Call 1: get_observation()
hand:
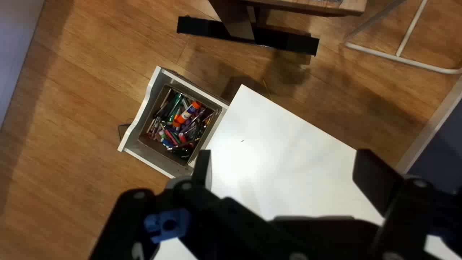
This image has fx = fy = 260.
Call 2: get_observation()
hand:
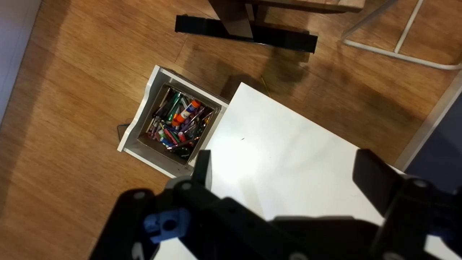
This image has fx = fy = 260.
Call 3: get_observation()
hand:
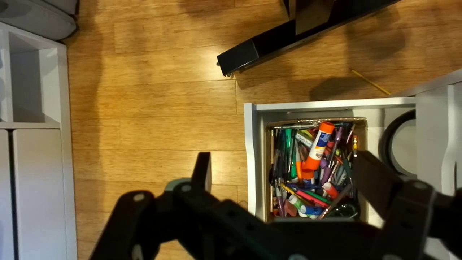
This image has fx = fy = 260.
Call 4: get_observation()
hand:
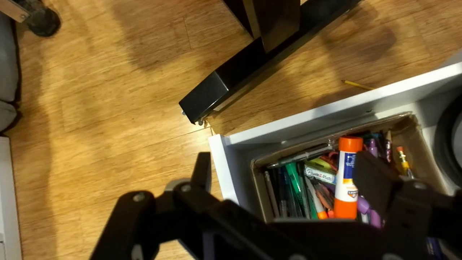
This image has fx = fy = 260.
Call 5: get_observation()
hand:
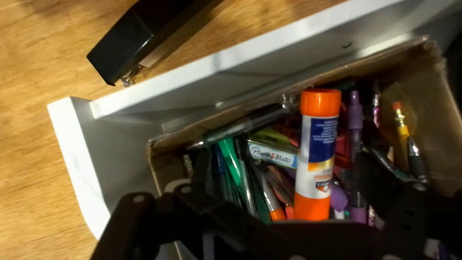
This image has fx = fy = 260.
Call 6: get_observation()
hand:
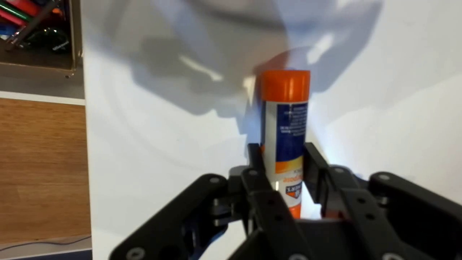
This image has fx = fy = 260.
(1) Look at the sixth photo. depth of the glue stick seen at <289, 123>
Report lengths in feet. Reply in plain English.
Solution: Its depth is about 0.5 feet.
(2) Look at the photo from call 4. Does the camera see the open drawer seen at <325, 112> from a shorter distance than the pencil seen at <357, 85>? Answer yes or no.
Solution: yes
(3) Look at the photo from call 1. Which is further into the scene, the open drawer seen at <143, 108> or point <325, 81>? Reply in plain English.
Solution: The more distant is point <325, 81>.
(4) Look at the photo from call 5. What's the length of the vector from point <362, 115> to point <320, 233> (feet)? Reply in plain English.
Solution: That's roughly 0.4 feet.
